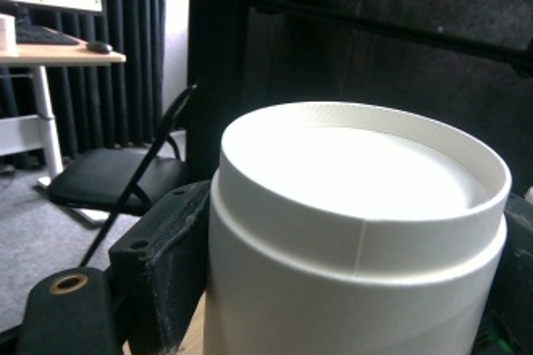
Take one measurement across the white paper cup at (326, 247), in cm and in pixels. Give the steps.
Physical size ~ 5.8 cm
Edges: (211, 241), (498, 256)
Apparent size = sqrt((498 - 211)**2 + (256 - 241)**2) = 287 px
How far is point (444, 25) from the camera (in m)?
1.05
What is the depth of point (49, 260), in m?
1.34
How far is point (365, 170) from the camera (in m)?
0.08
